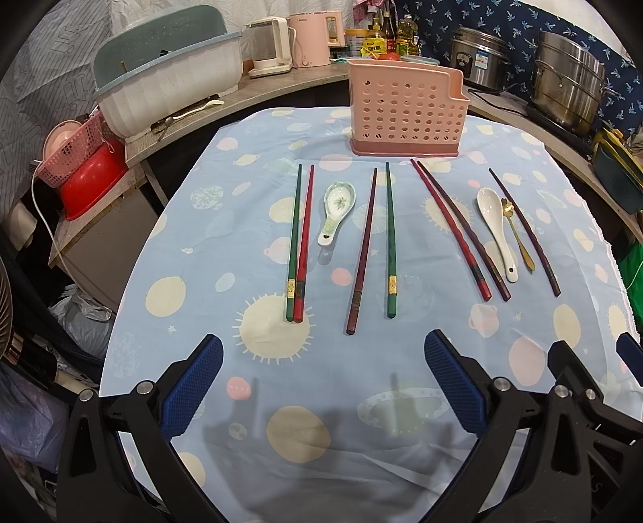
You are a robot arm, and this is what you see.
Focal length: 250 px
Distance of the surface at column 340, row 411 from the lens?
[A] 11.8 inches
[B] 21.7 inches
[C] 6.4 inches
[C] 6.4 inches
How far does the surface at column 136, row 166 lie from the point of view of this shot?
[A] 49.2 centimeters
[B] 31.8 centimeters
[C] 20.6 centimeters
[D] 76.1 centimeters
[A] 49.2 centimeters
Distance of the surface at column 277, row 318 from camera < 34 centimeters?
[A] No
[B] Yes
[B] Yes
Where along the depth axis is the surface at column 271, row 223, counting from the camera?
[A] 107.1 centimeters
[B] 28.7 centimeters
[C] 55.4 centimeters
[B] 28.7 centimeters
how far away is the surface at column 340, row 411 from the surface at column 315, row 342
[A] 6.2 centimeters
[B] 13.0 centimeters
[A] 6.2 centimeters
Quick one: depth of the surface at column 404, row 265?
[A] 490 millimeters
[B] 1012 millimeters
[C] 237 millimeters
[C] 237 millimeters
